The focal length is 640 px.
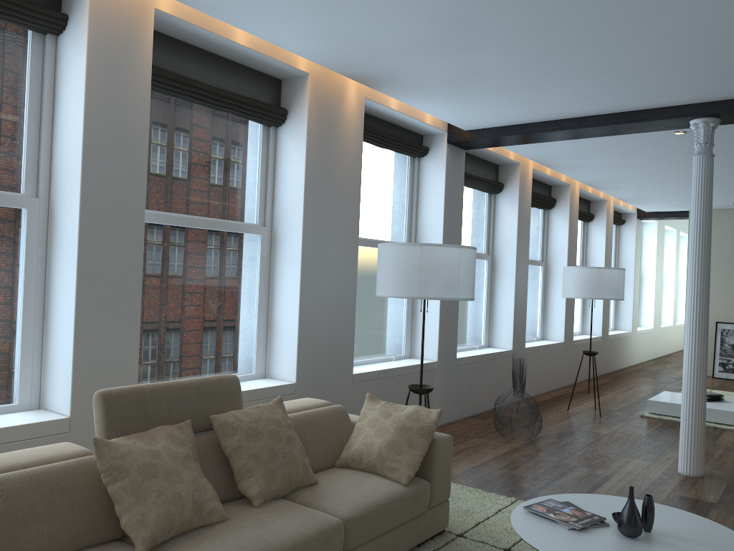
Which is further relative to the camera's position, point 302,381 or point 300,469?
point 302,381

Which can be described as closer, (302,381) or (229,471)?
(229,471)

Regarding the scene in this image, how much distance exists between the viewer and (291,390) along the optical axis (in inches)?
186

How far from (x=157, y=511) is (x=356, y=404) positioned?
2.96 metres

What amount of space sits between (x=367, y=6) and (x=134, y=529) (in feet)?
9.39

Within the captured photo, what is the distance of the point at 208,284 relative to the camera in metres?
4.51

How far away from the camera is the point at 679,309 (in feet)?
56.0

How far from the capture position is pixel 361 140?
17.5 ft

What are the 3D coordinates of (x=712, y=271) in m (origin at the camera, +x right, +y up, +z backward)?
(6.18, 0.07, -11.38)

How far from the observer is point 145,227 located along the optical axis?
4080 millimetres

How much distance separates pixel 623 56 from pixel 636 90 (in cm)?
80

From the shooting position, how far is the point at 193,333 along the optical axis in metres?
4.42

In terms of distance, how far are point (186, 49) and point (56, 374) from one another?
224 cm

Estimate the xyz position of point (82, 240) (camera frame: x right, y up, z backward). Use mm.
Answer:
(-1523, 186, -3397)

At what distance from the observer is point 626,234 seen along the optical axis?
12558 millimetres

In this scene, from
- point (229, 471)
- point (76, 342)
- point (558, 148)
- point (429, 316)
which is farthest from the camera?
point (558, 148)

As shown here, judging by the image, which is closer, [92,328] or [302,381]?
[92,328]

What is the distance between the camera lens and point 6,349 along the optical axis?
3.42m

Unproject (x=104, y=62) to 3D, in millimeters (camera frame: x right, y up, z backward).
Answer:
(-1433, 1159, -3467)

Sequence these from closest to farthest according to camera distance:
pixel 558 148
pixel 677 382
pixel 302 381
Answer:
pixel 302 381, pixel 558 148, pixel 677 382

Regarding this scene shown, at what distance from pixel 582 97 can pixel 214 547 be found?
4.25 metres

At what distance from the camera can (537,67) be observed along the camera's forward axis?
4430mm

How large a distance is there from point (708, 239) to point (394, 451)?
334cm
